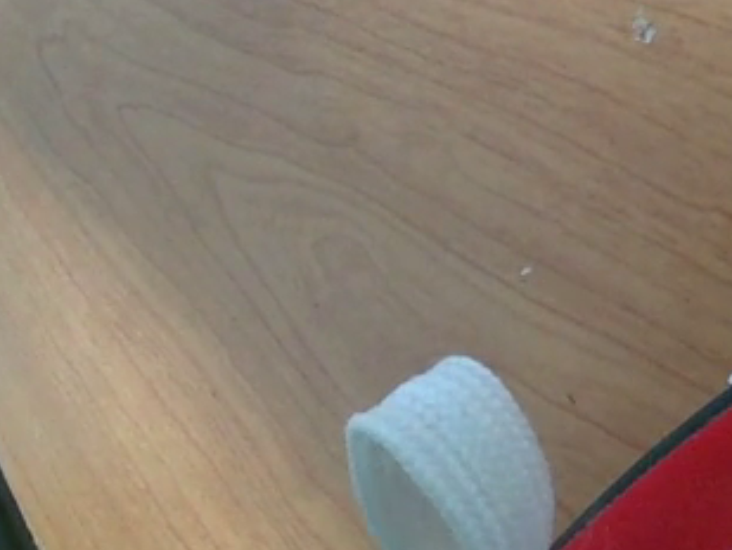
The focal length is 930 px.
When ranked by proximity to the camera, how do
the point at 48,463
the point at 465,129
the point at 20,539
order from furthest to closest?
the point at 20,539
the point at 48,463
the point at 465,129

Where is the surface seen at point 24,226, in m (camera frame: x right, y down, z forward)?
(-0.121, -0.017, 0.351)

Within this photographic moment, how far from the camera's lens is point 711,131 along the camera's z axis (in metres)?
0.154

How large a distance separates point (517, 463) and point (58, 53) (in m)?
0.325

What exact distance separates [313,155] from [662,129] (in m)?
0.098

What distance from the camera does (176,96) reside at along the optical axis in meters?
0.292

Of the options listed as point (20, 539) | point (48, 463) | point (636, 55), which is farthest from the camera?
point (20, 539)

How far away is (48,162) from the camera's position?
349 mm

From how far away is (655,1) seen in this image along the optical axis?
6.65 inches

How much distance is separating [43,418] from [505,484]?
25.4cm

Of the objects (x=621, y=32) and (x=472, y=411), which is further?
(x=621, y=32)

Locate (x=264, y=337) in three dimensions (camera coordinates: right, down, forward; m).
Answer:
(-0.024, 0.016, 0.232)

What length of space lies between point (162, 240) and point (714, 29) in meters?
0.172

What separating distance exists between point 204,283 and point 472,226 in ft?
0.309

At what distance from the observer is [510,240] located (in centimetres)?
18.1

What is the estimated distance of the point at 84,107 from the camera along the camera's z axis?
13.27 inches

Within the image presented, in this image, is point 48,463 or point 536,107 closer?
point 536,107

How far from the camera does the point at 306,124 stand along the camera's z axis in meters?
0.240

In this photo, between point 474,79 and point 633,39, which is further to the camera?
point 474,79

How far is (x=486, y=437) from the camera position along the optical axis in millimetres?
83

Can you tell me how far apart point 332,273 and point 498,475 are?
14.0 centimetres

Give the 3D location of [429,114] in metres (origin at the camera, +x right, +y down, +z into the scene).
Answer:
(0.015, -0.035, 0.207)

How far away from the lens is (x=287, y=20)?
25.8 centimetres
